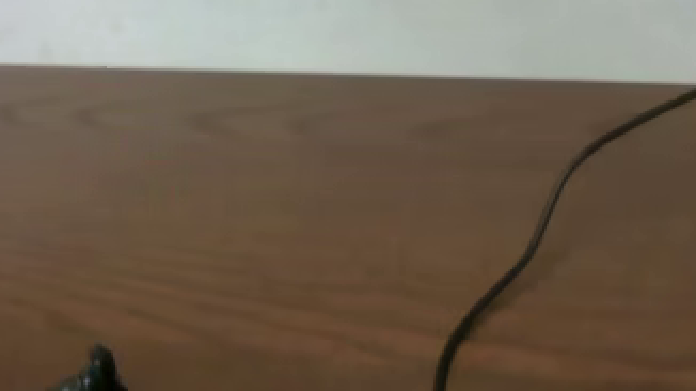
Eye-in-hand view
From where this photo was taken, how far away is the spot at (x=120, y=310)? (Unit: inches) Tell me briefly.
Estimated at 16.0 inches.
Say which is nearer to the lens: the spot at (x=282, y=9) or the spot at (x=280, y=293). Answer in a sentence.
The spot at (x=280, y=293) is nearer.
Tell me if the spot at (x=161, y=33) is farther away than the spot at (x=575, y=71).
yes
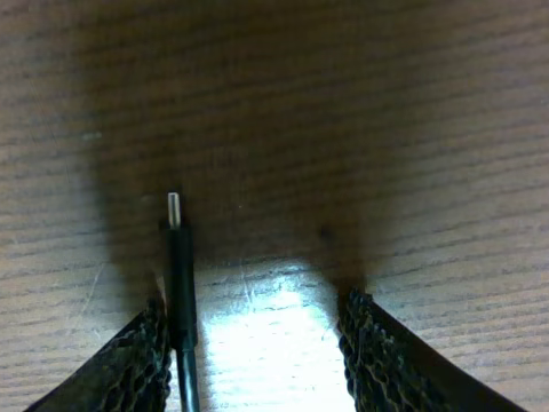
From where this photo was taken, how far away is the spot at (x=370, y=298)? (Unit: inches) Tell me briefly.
Estimated at 3.8 inches.
